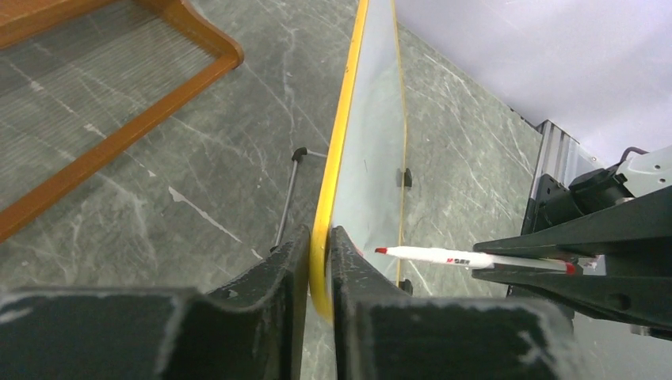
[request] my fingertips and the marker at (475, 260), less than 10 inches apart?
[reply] yes
